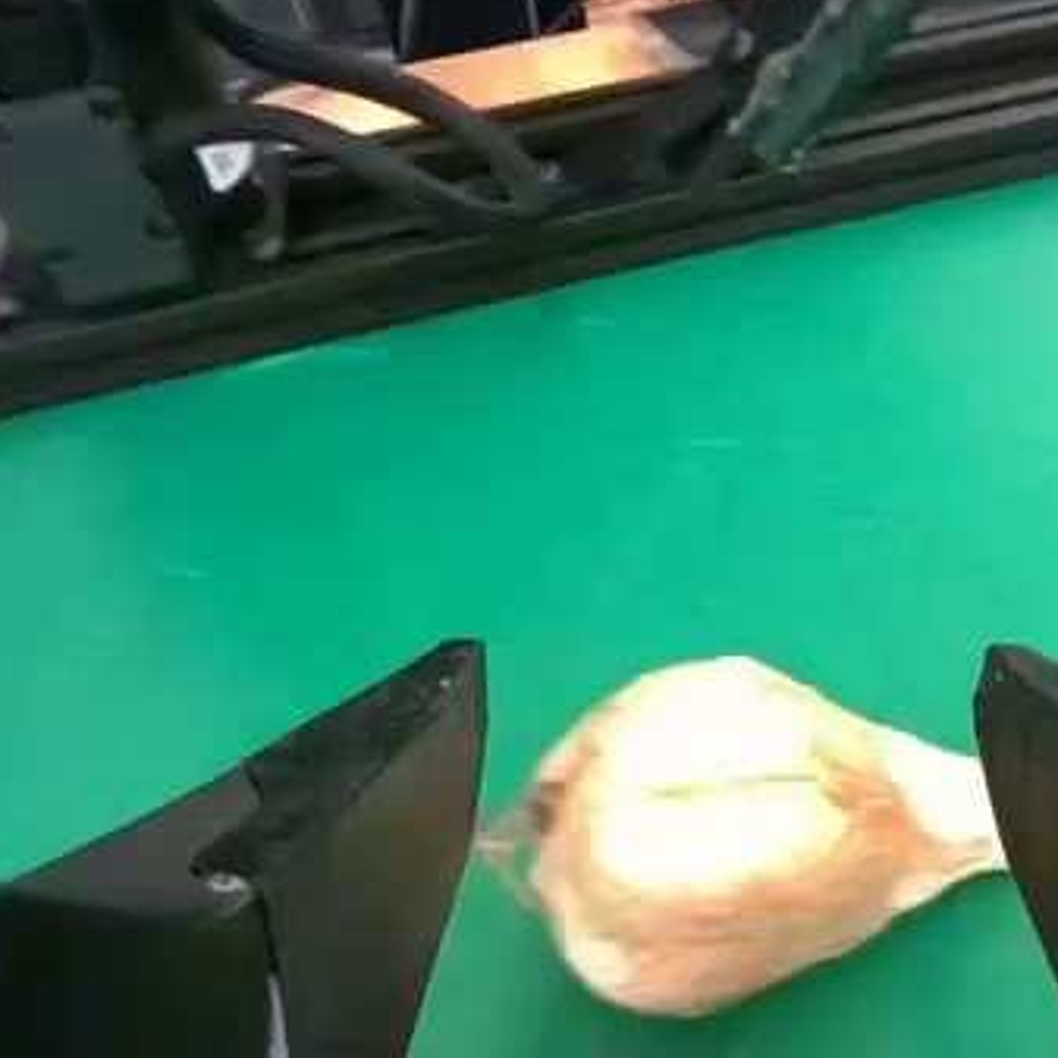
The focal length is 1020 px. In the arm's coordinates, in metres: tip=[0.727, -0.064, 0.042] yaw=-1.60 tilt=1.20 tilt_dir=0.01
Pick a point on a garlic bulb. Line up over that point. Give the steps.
Garlic bulb: pixel (717, 824)
Going straight down, the gripper lands at: (747, 717)
Offset right in the image ~ -0.004 m
Offset up in the image ~ -0.012 m
Image right, in the arm's axes = (cos(yaw), sin(yaw)) = (cos(-1.60), sin(-1.60)) = (-0.029, -1.000)
Image up, in the arm's axes = (-sin(yaw), cos(yaw)) = (1.000, -0.029)
Move = offset right * image right + offset up * image up = -0.004 * (-0.029, -1.000) + (-0.012) * (1.000, -0.029) = (-0.012, 0.004) m
Goal = tip + move = (0.727, -0.064) + (-0.012, 0.004) = (0.715, -0.060) m
Distance to move = sqrt((-0.012)**2 + 0.004**2) = 0.013 m
Lined up before moving (within 0.02 m)? 0.013 < 0.02, so yes
